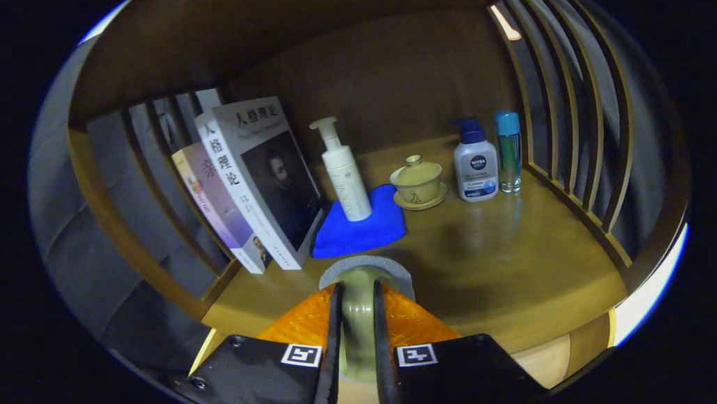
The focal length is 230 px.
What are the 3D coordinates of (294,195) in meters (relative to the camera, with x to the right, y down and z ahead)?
(-0.095, -0.011, 0.328)

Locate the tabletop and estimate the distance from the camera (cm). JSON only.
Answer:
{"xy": [502, 262], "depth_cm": 20.3}

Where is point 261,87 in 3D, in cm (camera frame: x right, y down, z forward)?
(-18.7, -24.8, 35.6)

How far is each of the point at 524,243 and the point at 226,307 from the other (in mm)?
405

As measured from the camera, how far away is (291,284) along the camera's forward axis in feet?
0.915

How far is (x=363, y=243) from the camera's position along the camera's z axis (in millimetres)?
300

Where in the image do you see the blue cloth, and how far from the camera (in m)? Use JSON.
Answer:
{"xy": [360, 231], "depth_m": 0.307}

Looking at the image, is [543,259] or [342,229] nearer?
[543,259]

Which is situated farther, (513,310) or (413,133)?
(413,133)

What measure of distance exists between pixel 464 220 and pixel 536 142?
0.660 ft

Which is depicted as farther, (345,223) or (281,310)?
(345,223)

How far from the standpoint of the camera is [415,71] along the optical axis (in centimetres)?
30.5

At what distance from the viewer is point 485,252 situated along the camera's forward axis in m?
0.227

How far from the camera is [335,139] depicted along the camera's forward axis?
30.5 cm

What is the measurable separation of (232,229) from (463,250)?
0.298 metres

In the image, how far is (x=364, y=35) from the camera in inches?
11.08

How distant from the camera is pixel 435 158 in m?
0.380

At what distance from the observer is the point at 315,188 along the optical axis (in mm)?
405

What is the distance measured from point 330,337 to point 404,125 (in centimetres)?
36.6
